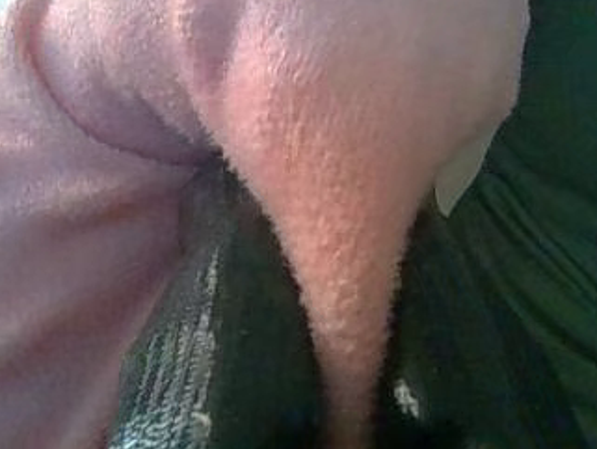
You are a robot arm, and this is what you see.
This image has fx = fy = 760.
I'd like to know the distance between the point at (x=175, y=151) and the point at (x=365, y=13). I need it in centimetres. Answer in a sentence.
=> The point at (x=175, y=151) and the point at (x=365, y=13) are 3.3 cm apart.
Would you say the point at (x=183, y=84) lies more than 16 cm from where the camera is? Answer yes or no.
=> no
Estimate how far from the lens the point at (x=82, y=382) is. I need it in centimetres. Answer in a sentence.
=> The camera sees the point at (x=82, y=382) at a depth of 9.1 cm.
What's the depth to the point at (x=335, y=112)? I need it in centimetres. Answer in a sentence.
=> From the lens, the point at (x=335, y=112) is about 6.6 cm away.
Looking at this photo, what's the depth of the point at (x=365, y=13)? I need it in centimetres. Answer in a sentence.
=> The camera's distance to the point at (x=365, y=13) comes out to 7.1 cm.
